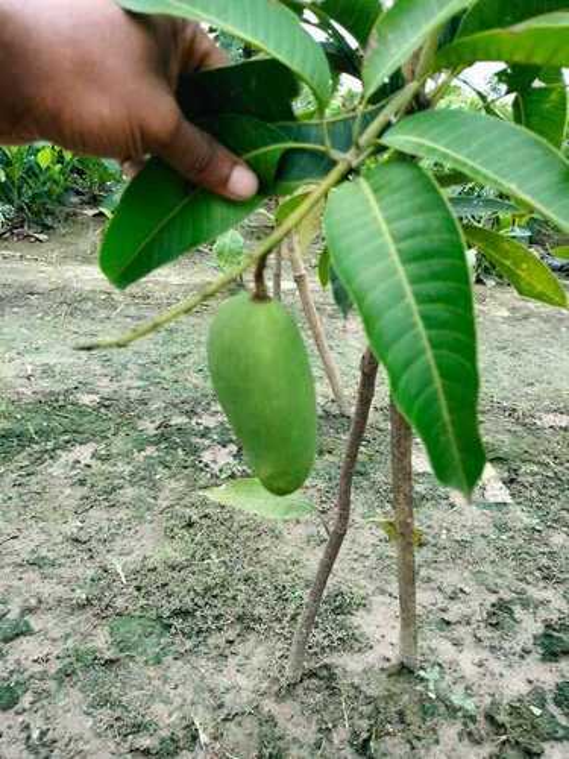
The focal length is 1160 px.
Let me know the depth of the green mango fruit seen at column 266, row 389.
About 64 cm.
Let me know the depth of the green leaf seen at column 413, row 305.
About 56 cm.
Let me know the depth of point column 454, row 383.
About 55 cm.
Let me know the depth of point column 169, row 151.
About 69 cm.
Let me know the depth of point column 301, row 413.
About 66 cm.
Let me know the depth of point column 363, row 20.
About 74 cm.
